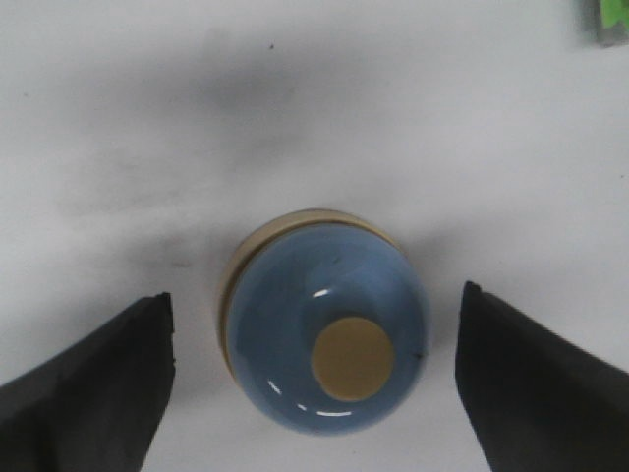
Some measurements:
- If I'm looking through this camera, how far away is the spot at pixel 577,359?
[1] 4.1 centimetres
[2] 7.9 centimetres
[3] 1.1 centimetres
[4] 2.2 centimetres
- 2
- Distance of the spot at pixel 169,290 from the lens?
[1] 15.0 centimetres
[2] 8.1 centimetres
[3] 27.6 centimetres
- 1
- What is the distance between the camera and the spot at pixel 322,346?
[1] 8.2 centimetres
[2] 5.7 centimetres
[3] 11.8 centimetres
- 3
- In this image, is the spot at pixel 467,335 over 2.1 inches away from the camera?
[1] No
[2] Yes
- 2
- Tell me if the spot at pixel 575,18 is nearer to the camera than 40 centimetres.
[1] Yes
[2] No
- 1
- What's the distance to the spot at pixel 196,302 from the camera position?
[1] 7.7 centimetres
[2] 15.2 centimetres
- 2
